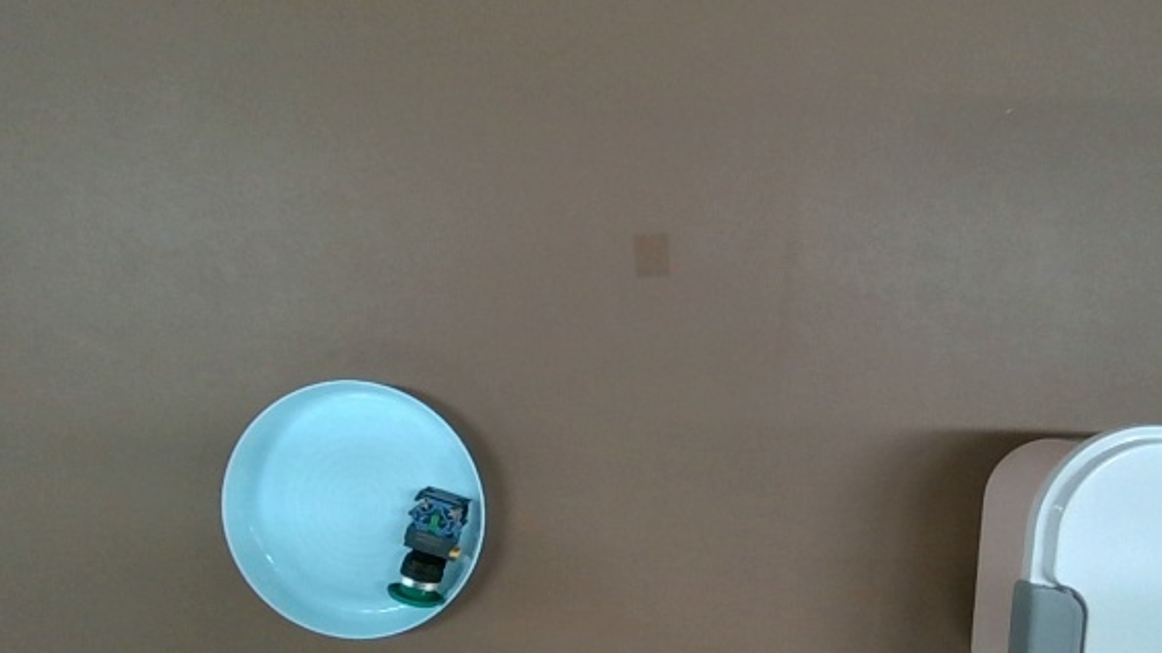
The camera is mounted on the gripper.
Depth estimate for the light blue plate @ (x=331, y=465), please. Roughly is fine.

About 57 cm.

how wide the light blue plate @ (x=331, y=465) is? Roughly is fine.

About 18 cm.

